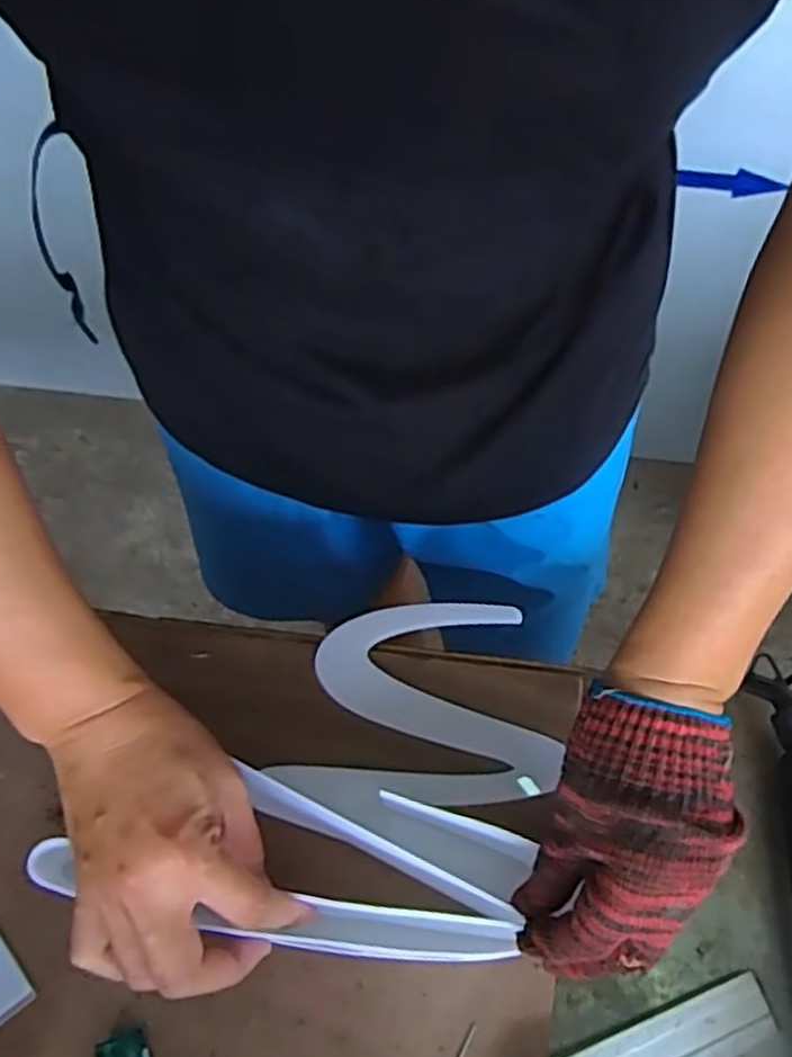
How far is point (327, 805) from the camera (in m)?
0.443
